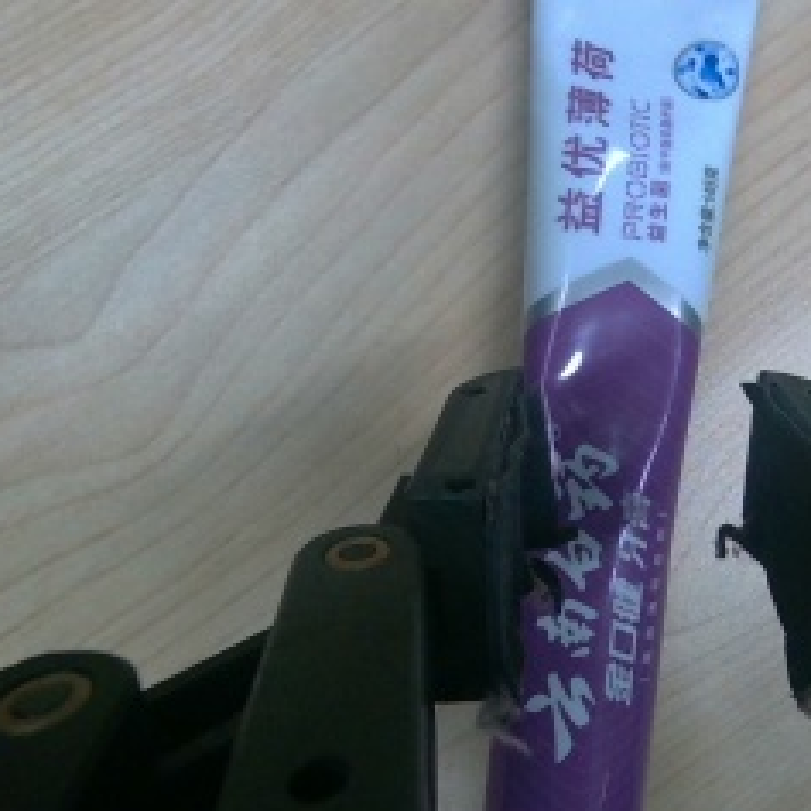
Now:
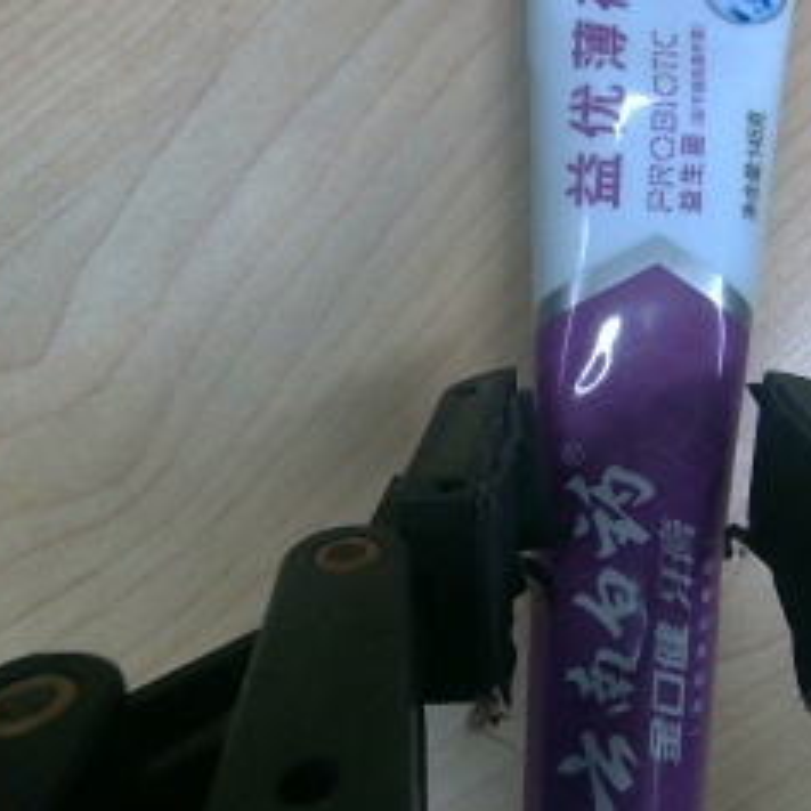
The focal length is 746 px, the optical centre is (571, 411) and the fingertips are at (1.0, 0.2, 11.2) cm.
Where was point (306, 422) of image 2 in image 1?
[315, 405]
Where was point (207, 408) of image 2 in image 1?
[227, 389]
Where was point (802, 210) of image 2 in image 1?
[747, 251]
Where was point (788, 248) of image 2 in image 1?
[735, 281]
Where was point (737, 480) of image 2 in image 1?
[705, 469]
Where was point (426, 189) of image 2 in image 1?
[435, 213]
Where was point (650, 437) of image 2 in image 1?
[617, 423]
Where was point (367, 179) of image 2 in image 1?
[386, 202]
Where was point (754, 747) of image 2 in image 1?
[693, 717]
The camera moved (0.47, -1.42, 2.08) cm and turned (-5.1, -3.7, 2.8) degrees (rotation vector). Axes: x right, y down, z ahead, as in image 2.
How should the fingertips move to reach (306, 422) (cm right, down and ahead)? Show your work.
Match in image 1: (315, 405)
Lens distortion: small
With the camera's turn undone = (315, 405) rotated by (5.1, 3.7, -2.8) degrees = (365, 350)
Disparity in y = 350 - 422 = -72 px
Pixels from centre = 350 - 411 = -61 px
Depth = (focal length * move down - pixels from centre * move ahead) / disparity = (746 * (-1.42) - (-61) * 2.08) / (-72) = (-1059.32 - (-126.88)) / (-72) = -932.44 / (-72) = 13.0 cm
Right of the camera = (x - centre x) * depth / focal length = (306 - 571) * 13.0 / 746 = -4.6 cm
Down from the camera = (y - centre y) * depth / focal length = (422 - 411) * 13.0 / 746 = 0.2 cm
Offset = (right, down, depth) - fingertips = (-4.6, 0.2, 13.0) - (1.0, 0.2, 11.2) = (-5.6, 0.0, 1.8) cm
Between the fingers? no
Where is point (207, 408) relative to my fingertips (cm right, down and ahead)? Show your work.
Match in image 1: (227, 389)
Lens distortion: small
With the camera's turn undone = (227, 389) rotated by (5.1, 3.7, -2.8) degrees = (280, 339)
Disparity in x = 280 - 207 = 73 px
Pixels from centre = 280 - 571 = -291 px
Depth = (focal length * move right - pixels from centre * move ahead) / disparity = (746 * 0.47 - (-291) * 2.08) / 73 = (350.62 - (-605.28)) / 73 = 955.9 / 73 = 13.1 cm
Right of the camera = (x - centre x) * depth / focal length = (207 - 571) * 13.1 / 746 = -6.4 cm
Down from the camera = (y - centre y) * depth / focal length = (408 - 411) * 13.1 / 746 = -0.1 cm
Offset = (right, down, depth) - fingertips = (-6.4, -0.1, 13.1) - (1.0, 0.2, 11.2) = (-7.4, -0.3, 1.9) cm
Between the fingers? no
